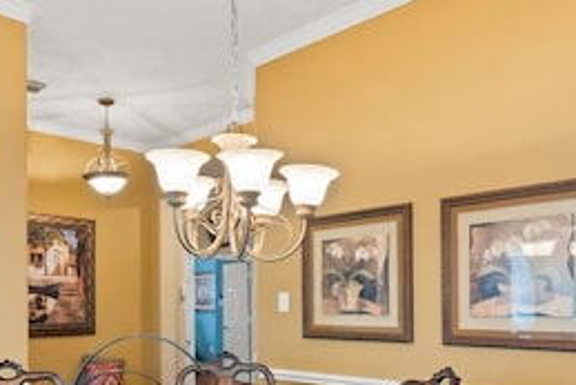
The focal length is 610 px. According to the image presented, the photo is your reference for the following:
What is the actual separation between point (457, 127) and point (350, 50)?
840mm

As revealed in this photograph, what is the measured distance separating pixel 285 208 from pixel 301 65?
33.4 inches

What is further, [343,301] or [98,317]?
[98,317]

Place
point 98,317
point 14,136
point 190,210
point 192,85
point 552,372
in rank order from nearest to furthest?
1. point 190,210
2. point 552,372
3. point 14,136
4. point 192,85
5. point 98,317

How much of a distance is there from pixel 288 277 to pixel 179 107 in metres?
1.90

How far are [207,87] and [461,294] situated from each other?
2489mm

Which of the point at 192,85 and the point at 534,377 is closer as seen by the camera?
the point at 534,377

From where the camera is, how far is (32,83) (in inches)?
169

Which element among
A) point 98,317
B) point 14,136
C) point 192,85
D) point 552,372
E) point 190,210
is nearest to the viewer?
point 190,210

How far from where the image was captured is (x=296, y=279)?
371cm

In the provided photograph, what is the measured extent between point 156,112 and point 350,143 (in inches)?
83.0

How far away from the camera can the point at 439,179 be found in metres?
3.12

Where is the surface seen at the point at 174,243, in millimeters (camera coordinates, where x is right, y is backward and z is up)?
(-1134, -5925, -521)

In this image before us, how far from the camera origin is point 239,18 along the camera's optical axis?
3566 mm

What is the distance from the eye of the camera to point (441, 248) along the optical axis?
9.97 feet

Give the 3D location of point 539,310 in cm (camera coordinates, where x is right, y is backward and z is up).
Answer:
(106, -270, -52)

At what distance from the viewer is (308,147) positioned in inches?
148

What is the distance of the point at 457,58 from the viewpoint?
3.15m

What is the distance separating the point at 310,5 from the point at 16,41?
159 cm

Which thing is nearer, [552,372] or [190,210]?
[190,210]

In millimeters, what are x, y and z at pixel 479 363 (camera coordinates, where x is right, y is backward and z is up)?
(871, -2835, -804)

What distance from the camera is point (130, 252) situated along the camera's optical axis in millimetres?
5845

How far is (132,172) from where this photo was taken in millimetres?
5969
